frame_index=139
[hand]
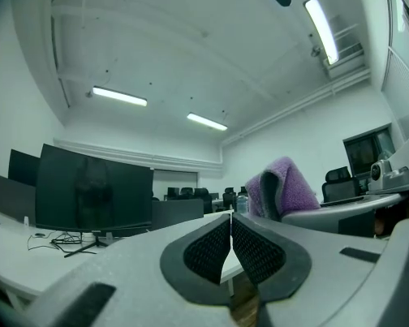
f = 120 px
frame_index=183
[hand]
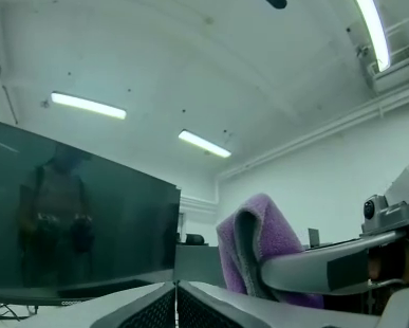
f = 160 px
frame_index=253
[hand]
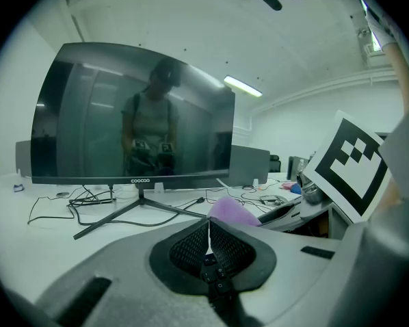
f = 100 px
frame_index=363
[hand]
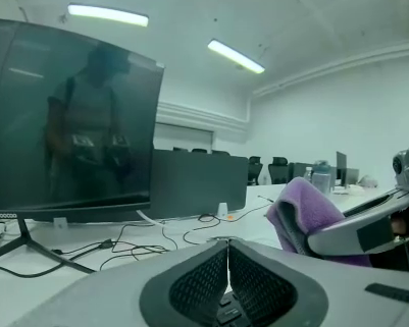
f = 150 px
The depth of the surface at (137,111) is 0.33m.
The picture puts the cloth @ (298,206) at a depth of 0.12m.
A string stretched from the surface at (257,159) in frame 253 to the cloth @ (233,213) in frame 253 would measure 0.58m.
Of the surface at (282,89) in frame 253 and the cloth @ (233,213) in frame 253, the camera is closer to the cloth @ (233,213) in frame 253.
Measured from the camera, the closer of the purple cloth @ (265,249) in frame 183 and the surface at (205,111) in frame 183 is the purple cloth @ (265,249) in frame 183.
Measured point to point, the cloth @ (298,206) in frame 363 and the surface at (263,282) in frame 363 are 0.08m apart.
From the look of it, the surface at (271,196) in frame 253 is 0.37m from the camera.
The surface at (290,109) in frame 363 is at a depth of 2.89m.
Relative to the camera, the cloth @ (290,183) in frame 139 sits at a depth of 0.09m.
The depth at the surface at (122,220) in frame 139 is 0.60m.
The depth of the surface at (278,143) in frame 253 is 2.78m.
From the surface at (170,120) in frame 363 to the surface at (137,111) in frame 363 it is 3.34m.
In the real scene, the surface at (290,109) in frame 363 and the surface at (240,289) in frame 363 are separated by 3.57m, point to point.
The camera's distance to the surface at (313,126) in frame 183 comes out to 3.00m.
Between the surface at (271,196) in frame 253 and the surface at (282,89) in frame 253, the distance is 3.81m.
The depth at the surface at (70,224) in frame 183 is 0.25m.
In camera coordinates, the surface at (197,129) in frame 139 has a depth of 4.34m.
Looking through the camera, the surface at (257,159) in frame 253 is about 0.62m away.
